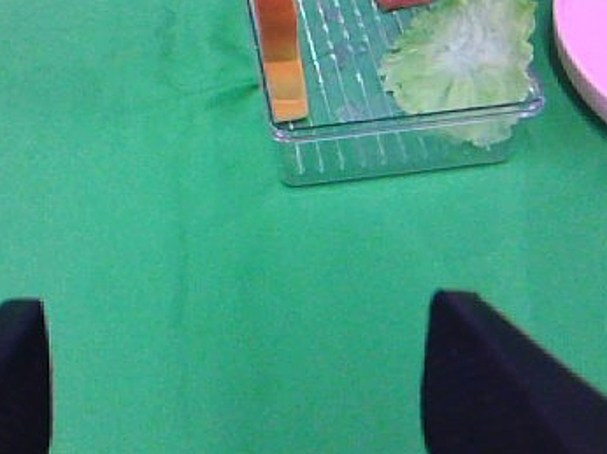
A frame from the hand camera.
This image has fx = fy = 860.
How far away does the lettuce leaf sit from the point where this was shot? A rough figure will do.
approximately 19 in
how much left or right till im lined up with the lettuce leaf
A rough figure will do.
right 5 in
